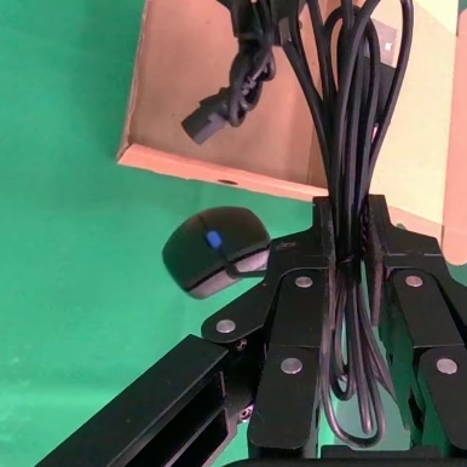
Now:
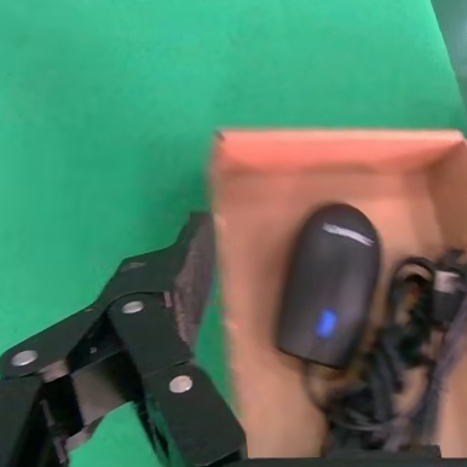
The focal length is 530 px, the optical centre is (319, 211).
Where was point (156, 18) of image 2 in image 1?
out of view
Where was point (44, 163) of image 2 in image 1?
out of view
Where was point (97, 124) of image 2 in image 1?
out of view
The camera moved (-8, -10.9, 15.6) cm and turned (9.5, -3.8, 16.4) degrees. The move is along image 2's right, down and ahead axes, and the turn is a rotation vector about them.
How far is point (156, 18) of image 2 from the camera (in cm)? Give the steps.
In image 1: out of view, so can't triangulate
Depth ≈ 39.0 cm
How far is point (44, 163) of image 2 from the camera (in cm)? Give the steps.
In image 1: out of view, so can't triangulate
Depth ≈ 31.5 cm
